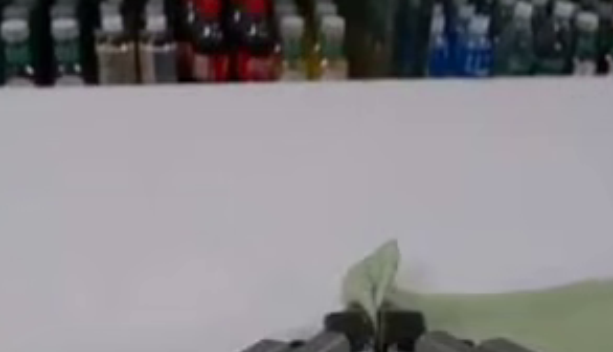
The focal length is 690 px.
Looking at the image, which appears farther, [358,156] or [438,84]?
[438,84]

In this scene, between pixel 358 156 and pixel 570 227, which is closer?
pixel 570 227

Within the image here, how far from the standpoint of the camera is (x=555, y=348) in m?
0.264

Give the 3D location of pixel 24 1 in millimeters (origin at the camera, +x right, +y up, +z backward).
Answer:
(-471, 292, -1158)

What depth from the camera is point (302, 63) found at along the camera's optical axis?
46.43 inches

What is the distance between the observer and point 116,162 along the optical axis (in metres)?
0.337

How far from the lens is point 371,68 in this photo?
1.157m

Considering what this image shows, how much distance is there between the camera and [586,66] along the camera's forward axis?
4.167 feet

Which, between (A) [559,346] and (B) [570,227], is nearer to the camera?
(A) [559,346]

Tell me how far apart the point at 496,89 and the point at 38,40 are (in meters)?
0.888

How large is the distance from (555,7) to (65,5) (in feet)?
2.819

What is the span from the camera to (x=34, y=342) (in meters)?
0.240

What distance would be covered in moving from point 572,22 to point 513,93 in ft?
3.091

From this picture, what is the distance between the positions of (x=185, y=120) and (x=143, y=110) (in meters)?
0.027

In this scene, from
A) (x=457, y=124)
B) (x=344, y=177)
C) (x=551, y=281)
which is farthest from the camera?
(x=457, y=124)

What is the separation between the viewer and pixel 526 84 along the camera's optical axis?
0.437 m

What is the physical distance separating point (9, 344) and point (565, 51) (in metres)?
1.208

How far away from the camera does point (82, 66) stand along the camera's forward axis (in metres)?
1.123

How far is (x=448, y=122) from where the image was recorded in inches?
15.32

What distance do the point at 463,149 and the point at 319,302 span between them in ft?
0.465

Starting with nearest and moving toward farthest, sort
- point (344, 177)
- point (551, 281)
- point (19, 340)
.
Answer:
point (19, 340) < point (551, 281) < point (344, 177)

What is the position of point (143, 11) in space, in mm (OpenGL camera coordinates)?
(-272, 275, -1156)

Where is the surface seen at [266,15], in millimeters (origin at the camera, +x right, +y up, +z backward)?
(-65, 266, -1141)
